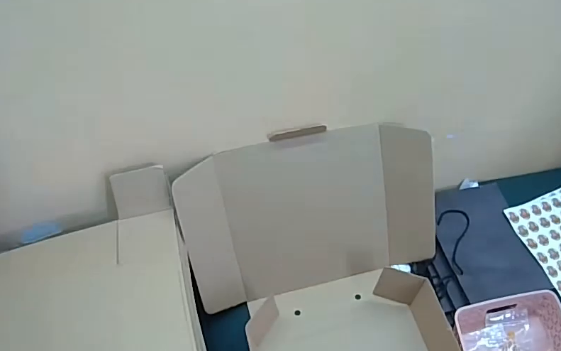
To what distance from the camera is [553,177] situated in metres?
0.96

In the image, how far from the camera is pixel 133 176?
705mm

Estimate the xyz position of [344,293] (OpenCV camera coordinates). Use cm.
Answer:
(12.3, 22.9, 81.8)

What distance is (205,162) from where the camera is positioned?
2.410 ft

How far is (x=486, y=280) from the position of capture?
2.485 feet

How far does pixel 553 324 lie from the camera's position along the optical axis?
686 mm

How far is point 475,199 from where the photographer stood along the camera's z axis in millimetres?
917

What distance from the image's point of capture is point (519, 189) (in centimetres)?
93.2

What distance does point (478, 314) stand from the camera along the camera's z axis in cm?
71.4

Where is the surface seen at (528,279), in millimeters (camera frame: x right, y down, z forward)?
(496, 191, 749)

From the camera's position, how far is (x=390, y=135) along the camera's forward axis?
2.552ft
